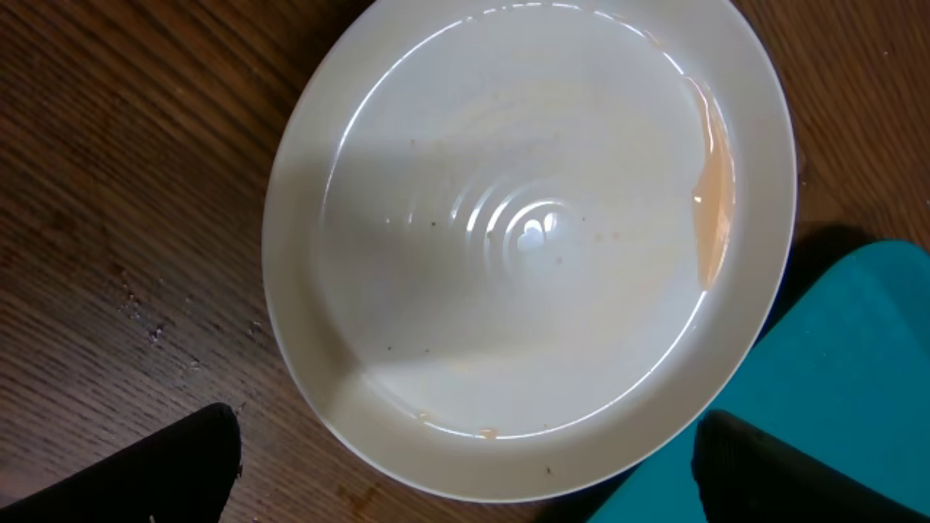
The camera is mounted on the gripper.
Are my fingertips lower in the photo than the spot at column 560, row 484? no
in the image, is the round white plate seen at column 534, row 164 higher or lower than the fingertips higher
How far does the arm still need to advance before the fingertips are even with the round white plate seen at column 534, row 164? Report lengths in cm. 9.6 cm
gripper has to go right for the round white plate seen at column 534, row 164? yes
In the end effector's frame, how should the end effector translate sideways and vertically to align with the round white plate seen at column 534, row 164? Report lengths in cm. right by 2.4 cm and up by 3.0 cm
